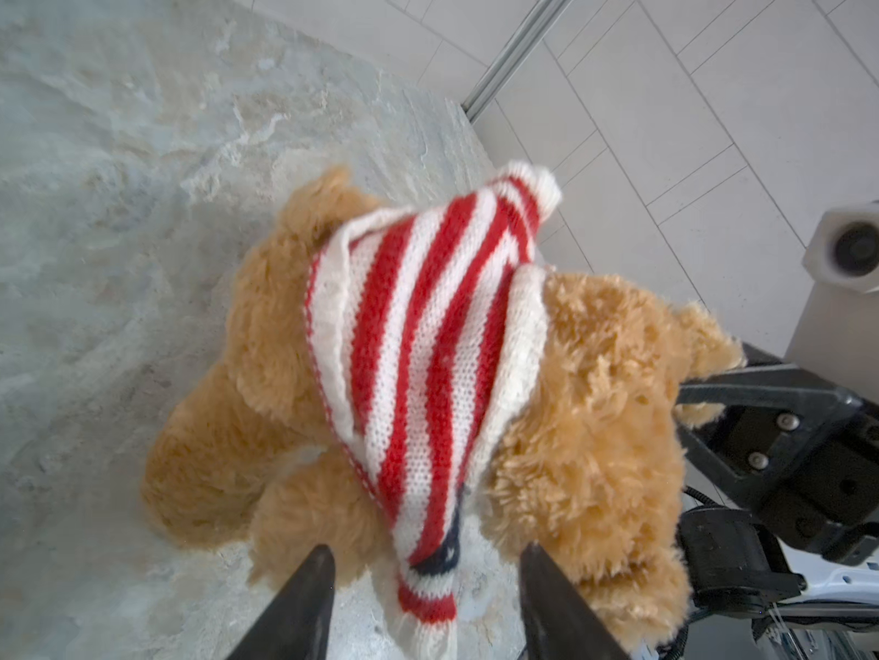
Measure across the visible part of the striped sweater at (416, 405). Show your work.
True span ≈ 6.2 cm
Edges: (321, 395), (516, 416)
Apparent span = sqrt((516 - 321)^2 + (416 - 395)^2) = 196 px
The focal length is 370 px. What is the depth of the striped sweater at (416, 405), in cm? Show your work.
Distance = focal length * true span / apparent span = 370 * 6.2 / 196 = 11.7 cm
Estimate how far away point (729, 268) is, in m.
0.58
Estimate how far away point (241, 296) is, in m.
0.13
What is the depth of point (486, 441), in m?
0.12
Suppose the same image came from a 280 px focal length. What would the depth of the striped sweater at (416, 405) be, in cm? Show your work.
Distance = focal length * true span / apparent span = 280 * 6.2 / 196 = 8.9 cm
